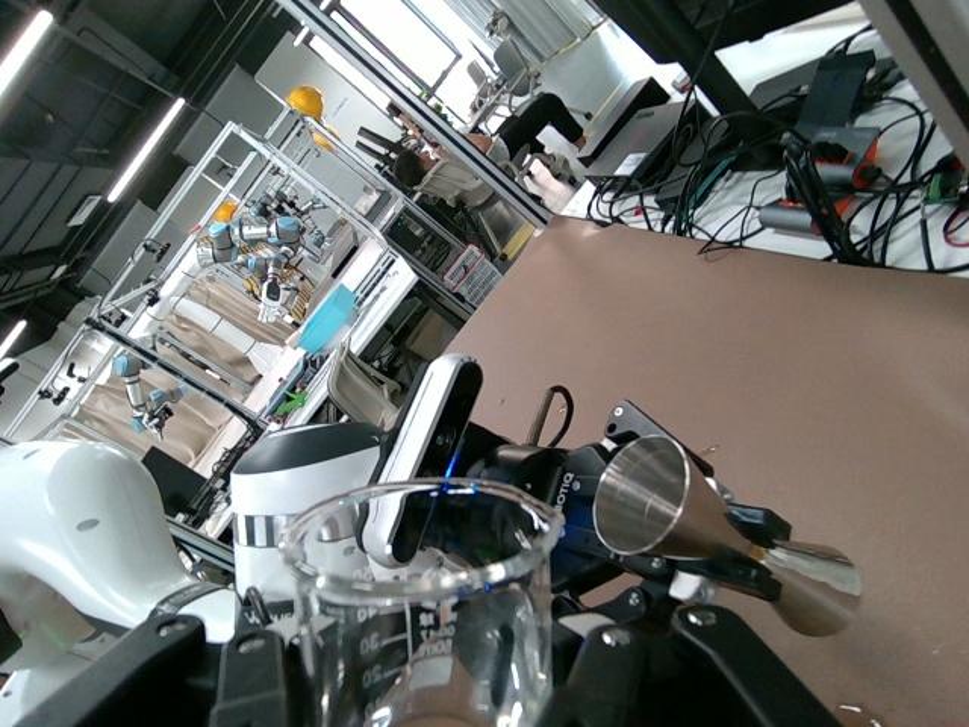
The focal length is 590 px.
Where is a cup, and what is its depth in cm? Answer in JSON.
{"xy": [435, 639], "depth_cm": 9.9}
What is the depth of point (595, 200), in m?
1.213
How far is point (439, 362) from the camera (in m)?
0.239
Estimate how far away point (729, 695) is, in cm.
8.8
